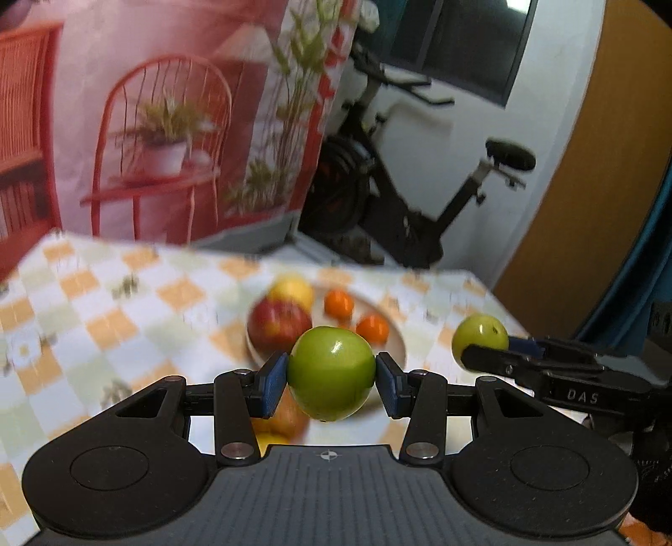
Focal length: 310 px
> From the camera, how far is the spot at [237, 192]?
1.013 metres
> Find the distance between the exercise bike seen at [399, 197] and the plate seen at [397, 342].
0.880 metres
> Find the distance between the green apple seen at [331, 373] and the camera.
0.126 metres
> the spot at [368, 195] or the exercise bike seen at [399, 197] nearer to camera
the exercise bike seen at [399, 197]
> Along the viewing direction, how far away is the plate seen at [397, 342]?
0.379 metres
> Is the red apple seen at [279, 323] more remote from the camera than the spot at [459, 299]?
no
